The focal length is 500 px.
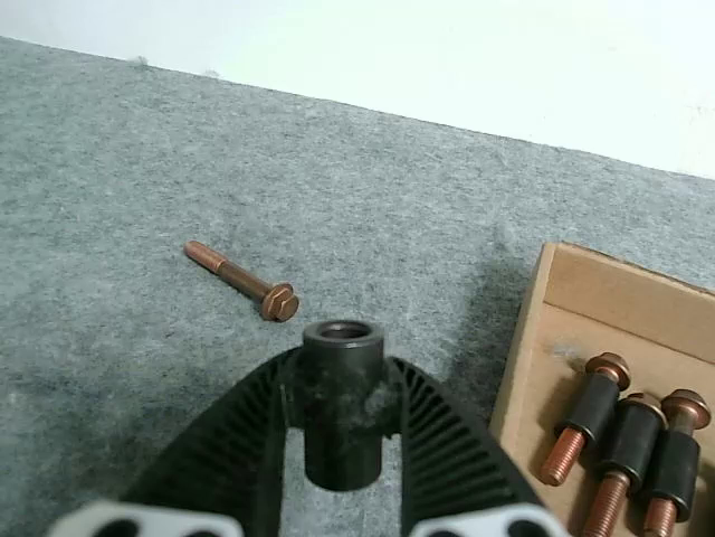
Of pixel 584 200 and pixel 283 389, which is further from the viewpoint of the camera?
pixel 584 200

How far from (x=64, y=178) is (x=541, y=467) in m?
0.304

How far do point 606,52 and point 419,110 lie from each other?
148 mm

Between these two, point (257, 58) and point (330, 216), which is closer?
point (330, 216)

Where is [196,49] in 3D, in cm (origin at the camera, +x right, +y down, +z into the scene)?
(-14.5, -18.3, 42.2)

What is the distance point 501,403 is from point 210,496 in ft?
0.494

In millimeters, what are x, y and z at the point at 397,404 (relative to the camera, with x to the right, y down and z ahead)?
(6, 29, 109)

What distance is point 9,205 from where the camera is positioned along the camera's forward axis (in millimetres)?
280

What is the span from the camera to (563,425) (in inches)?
8.36

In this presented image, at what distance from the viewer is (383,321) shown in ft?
0.845

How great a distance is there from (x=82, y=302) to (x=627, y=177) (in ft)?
1.311

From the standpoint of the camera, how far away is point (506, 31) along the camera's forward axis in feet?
1.257

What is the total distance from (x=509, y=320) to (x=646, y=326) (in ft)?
0.228

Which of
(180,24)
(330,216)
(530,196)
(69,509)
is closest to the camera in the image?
(69,509)

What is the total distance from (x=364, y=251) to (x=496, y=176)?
0.146 m

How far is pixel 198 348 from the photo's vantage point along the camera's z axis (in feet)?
0.750

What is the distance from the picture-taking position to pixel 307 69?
0.421m

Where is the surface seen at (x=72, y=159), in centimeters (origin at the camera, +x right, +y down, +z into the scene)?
(-18.8, -6.9, 32.0)

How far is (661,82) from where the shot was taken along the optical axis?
394 mm

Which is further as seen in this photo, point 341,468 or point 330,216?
point 330,216

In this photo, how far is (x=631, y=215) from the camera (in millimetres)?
373

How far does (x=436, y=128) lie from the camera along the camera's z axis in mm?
427

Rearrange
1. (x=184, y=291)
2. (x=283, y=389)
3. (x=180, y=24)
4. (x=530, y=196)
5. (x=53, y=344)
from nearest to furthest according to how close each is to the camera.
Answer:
1. (x=283, y=389)
2. (x=53, y=344)
3. (x=184, y=291)
4. (x=530, y=196)
5. (x=180, y=24)
